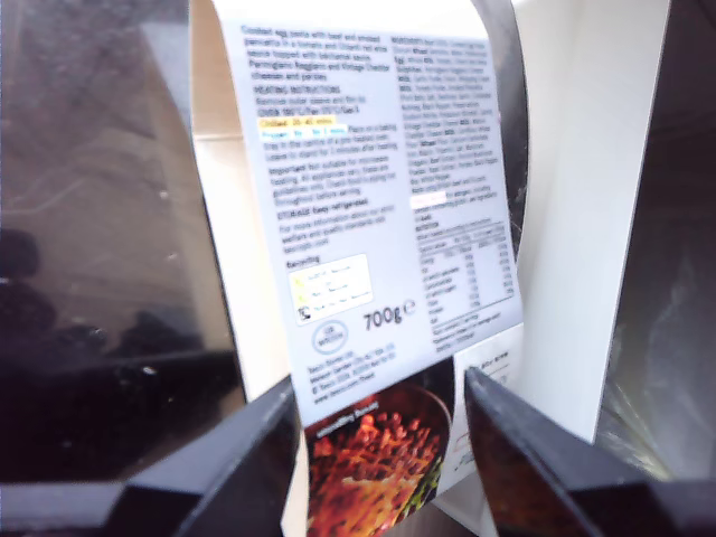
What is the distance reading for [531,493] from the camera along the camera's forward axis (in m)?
0.090

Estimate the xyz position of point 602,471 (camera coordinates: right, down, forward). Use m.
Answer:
(0.037, 0.031, 0.080)

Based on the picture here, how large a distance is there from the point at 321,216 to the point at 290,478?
0.062 metres

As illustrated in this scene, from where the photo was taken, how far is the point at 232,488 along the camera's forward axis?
85 mm

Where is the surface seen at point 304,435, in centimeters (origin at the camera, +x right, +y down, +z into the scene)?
(-1.5, 3.6, 11.6)

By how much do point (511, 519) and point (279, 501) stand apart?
0.158 ft

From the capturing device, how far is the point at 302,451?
11.7cm

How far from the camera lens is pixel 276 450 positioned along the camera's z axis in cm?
10.7

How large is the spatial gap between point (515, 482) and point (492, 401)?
18 mm

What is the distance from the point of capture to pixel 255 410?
0.107 metres

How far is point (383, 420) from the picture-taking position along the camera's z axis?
0.130 meters

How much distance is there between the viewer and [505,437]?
0.100 m

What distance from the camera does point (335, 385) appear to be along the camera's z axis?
0.121 meters
